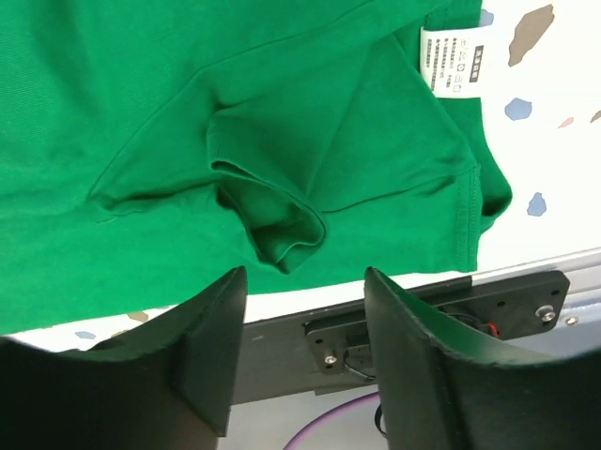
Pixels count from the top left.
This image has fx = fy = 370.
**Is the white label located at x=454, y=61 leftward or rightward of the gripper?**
right

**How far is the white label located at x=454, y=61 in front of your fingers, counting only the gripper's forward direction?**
8.8 cm

